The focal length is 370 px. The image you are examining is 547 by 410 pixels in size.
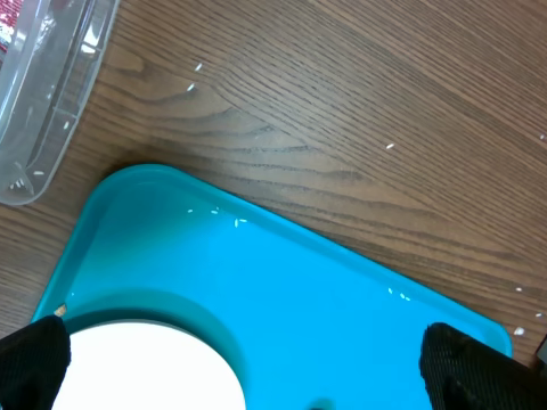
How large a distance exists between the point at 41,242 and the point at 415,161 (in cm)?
29.8

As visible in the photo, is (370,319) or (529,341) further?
(529,341)

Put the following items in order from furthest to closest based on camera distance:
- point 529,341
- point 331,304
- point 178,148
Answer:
point 529,341 > point 331,304 > point 178,148

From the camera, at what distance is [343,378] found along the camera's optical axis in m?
0.345

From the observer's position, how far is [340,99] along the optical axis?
11.26 inches

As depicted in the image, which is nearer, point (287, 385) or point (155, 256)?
point (155, 256)

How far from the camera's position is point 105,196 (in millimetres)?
251

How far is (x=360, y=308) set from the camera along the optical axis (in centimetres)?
33.2

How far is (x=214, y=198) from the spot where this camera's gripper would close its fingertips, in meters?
0.185

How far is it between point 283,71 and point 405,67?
0.318 feet

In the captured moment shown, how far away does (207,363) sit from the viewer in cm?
29.1

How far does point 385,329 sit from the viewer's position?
13.52 inches

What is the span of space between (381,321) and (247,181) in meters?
0.179

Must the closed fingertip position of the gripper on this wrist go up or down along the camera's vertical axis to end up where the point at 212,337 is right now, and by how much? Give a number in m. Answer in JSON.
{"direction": "down", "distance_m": 0.076}

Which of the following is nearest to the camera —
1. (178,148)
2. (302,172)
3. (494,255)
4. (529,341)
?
(178,148)

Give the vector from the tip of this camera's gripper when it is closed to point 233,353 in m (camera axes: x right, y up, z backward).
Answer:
(-0.027, -0.092, -0.217)

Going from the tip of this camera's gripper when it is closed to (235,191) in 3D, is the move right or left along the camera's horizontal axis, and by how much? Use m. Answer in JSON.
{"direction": "left", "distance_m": 0.022}

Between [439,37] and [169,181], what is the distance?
0.233 m

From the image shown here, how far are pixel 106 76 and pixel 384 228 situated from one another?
0.246 metres

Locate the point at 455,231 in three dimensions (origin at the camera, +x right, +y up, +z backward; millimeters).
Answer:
(160, -24, -339)

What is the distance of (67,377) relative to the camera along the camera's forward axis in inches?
10.58

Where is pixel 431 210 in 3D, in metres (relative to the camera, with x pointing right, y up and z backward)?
(0.135, -0.004, -0.328)

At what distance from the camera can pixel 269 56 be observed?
266mm

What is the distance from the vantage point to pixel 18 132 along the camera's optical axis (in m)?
0.228

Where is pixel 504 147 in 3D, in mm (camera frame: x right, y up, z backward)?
(197, 49, -330)

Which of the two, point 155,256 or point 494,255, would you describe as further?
point 494,255

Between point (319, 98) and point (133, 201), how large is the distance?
157mm
